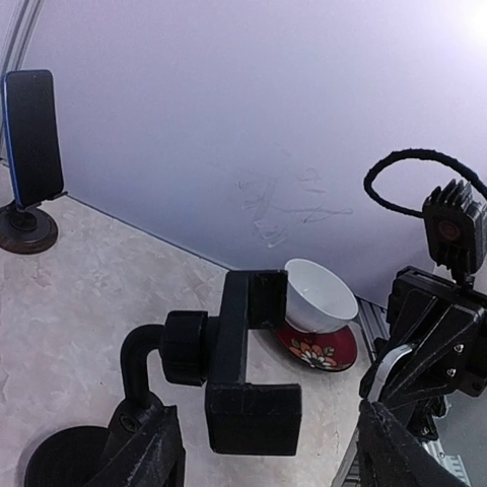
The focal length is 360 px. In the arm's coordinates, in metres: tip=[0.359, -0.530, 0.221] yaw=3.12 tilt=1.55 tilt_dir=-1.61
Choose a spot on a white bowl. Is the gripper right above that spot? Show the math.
White bowl: at (318, 284)
Where the gripper would land: (270, 421)
Error right in the image ≈ 0.163 m
Error up in the image ≈ 0.375 m
Image right, in the arm's axes = (cos(yaw), sin(yaw)) = (cos(3.12), sin(3.12)) = (-1.000, 0.022)
Image up, in the arm's axes = (-sin(yaw), cos(yaw)) = (-0.022, -1.000)
Move = error right * image right + error up * image up = 0.163 * (-1.000, 0.022) + 0.375 * (-0.022, -1.000) = (-0.171, -0.371) m
Target = tip + move = (0.359, -0.530) + (-0.171, -0.371) = (0.188, -0.901) m
Length of the move = sqrt((-0.171)^2 + (-0.371)^2) = 0.409 m
Lined up (within 0.02 m)? 0.409 >= 0.02, so no
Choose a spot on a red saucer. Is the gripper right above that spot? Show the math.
Red saucer: at (331, 352)
Where the gripper would land: (270, 421)
Error right in the image ≈ 0.206 m
Error up in the image ≈ 0.299 m
Image right, in the arm's axes = (cos(yaw), sin(yaw)) = (cos(3.12), sin(3.12)) = (-1.000, 0.022)
Image up, in the arm's axes = (-sin(yaw), cos(yaw)) = (-0.022, -1.000)
Move = error right * image right + error up * image up = 0.206 * (-1.000, 0.022) + 0.299 * (-0.022, -1.000) = (-0.213, -0.294) m
Target = tip + move = (0.359, -0.530) + (-0.213, -0.294) = (0.146, -0.824) m
Length of the move = sqrt((-0.213)^2 + (-0.294)^2) = 0.363 m
Lined up (within 0.02 m)? 0.363 >= 0.02, so no
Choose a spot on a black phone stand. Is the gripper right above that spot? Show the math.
Black phone stand: at (22, 230)
Where the gripper would land: (270, 421)
Error right in the image ≈ -0.230 m
Error up in the image ≈ 0.270 m
Image right, in the arm's axes = (cos(yaw), sin(yaw)) = (cos(3.12), sin(3.12)) = (-1.000, 0.022)
Image up, in the arm's axes = (-sin(yaw), cos(yaw)) = (-0.022, -1.000)
Move = error right * image right + error up * image up = -0.230 * (-1.000, 0.022) + 0.270 * (-0.022, -1.000) = (0.224, -0.275) m
Target = tip + move = (0.359, -0.530) + (0.224, -0.275) = (0.583, -0.805) m
Length of the move = sqrt(0.224^2 + (-0.275)^2) = 0.355 m
Lined up (within 0.02 m)? 0.355 >= 0.02, so no
